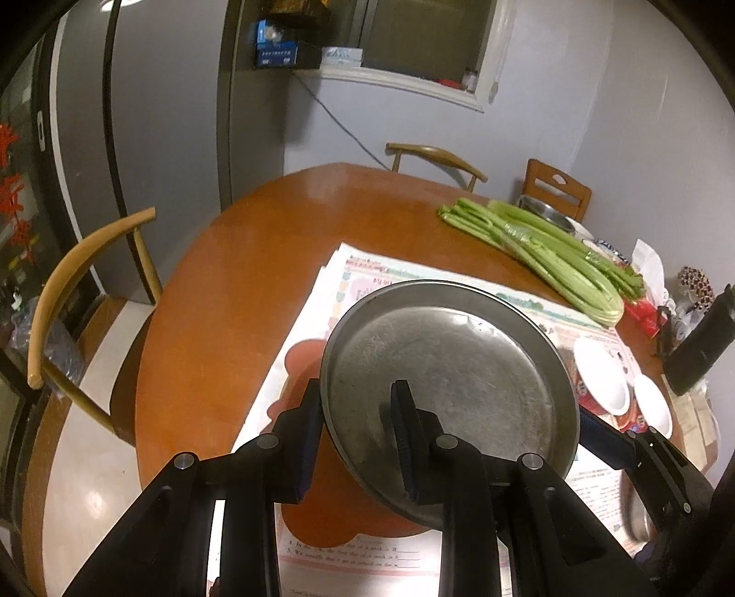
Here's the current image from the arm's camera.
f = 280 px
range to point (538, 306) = 0.375 meters
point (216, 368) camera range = 0.227 meters
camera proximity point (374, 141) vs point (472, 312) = point (472, 312)
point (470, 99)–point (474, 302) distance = 1.364 meters
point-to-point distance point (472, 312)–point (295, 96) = 1.372 meters
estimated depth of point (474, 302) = 0.167 meters
